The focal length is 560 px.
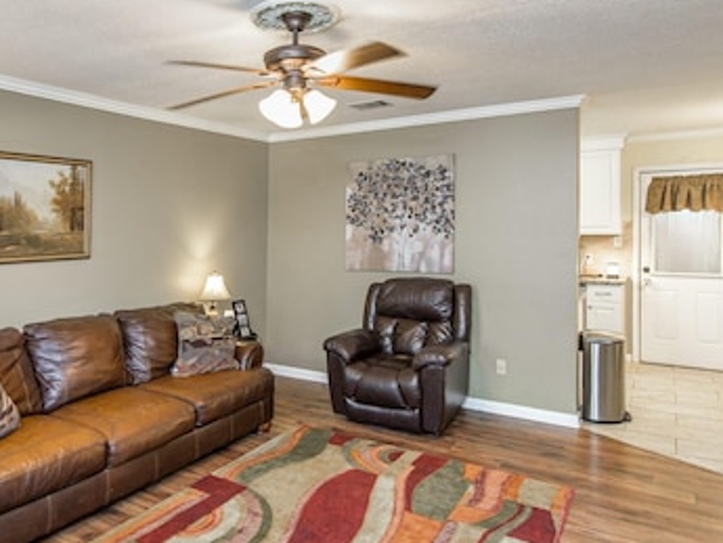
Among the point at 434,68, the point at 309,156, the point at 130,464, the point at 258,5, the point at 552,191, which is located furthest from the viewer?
the point at 309,156

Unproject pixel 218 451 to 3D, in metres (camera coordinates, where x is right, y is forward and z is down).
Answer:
(-0.98, 3.68, 1.22)

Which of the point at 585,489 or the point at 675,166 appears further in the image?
the point at 675,166

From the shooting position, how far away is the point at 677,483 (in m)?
3.50

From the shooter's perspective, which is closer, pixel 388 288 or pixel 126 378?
pixel 126 378

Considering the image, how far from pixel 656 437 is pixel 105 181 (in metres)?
4.54

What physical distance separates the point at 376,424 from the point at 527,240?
6.29 ft

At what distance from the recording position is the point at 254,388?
12.7 feet

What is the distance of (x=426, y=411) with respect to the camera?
13.4ft

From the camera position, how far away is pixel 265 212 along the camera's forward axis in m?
5.79

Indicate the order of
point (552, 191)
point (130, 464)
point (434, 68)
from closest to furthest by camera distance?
point (130, 464)
point (434, 68)
point (552, 191)

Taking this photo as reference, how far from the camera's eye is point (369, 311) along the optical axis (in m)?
4.94

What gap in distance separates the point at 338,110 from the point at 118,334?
99.2 inches

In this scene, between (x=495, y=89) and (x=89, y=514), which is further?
(x=495, y=89)

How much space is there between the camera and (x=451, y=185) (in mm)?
4901

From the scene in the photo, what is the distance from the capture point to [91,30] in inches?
106

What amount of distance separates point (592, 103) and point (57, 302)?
4.42 metres

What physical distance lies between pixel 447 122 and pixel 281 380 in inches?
117

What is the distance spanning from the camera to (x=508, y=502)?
3157 millimetres

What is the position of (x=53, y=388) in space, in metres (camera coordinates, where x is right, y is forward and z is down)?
(-1.88, 3.21, 0.71)

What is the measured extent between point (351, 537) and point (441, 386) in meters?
1.54

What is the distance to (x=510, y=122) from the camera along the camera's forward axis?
465cm

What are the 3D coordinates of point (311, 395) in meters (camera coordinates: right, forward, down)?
(-0.49, 5.13, 1.15)
